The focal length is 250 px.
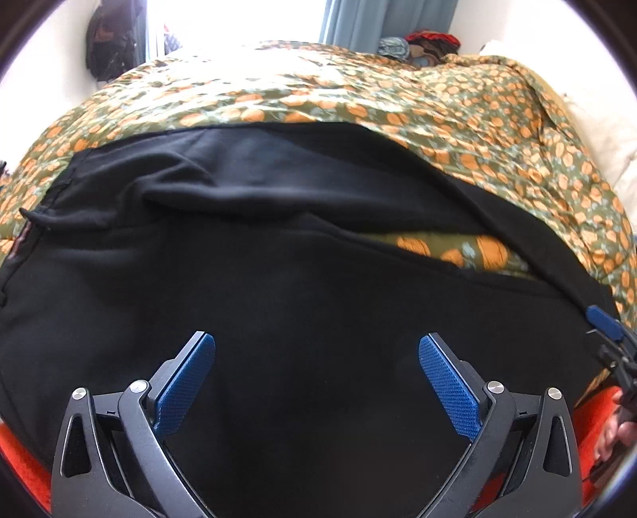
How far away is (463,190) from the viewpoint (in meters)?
0.247

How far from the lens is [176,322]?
4.47 inches

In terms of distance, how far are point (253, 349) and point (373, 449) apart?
0.269 ft

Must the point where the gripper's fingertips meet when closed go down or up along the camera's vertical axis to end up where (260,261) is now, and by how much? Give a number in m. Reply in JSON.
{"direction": "up", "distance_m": 0.036}

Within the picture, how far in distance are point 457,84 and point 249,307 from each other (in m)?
1.093

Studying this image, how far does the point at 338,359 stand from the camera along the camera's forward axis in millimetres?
122

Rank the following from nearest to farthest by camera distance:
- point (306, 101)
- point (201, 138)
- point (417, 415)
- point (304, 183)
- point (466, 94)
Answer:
point (417, 415)
point (304, 183)
point (201, 138)
point (306, 101)
point (466, 94)

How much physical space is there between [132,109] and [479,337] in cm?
61.0

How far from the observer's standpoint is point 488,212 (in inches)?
9.12

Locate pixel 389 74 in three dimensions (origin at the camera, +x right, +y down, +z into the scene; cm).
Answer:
(29.3, -74.1, 72.2)

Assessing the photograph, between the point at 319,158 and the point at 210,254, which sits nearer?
the point at 210,254

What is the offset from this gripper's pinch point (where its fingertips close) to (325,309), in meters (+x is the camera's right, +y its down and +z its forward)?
(0.006, -0.008, 0.006)

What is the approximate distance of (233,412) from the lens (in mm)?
96

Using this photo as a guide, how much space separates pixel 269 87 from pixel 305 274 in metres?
0.390

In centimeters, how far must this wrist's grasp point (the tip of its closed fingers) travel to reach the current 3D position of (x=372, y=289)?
4.5

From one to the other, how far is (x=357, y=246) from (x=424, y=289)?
2.23 inches

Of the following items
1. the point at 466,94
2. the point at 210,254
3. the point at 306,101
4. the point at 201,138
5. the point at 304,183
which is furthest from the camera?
the point at 466,94

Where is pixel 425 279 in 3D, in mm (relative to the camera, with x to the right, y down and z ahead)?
(79, 12, 163)

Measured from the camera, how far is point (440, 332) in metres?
0.140

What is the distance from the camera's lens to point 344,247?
6.51 inches

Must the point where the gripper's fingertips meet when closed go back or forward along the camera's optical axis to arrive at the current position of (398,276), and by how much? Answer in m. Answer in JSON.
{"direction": "forward", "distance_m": 0.030}

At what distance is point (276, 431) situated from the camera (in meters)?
0.095

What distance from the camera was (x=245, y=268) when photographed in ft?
0.464

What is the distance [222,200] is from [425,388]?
0.178m

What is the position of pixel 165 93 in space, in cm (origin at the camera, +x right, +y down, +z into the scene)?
(-32.4, -36.5, 35.7)

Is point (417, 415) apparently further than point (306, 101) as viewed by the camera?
No

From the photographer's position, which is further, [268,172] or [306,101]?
[306,101]
